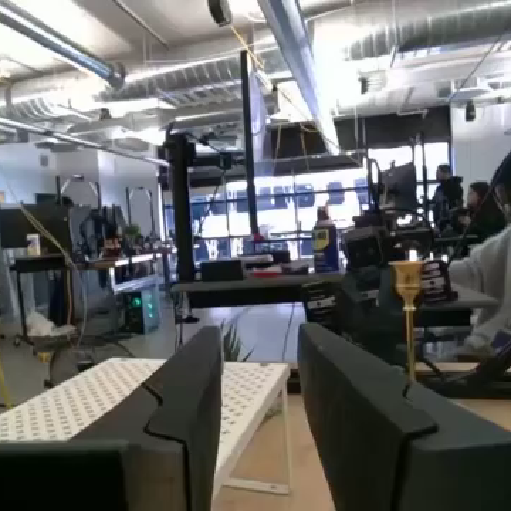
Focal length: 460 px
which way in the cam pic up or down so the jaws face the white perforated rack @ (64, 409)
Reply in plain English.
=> Go down to aim at the white perforated rack.
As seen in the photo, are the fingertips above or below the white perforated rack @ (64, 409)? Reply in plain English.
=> In the photo, the fingertips are above the white perforated rack @ (64, 409).
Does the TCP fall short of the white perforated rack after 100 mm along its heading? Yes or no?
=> yes
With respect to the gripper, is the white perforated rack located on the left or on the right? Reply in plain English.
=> The answer is left.
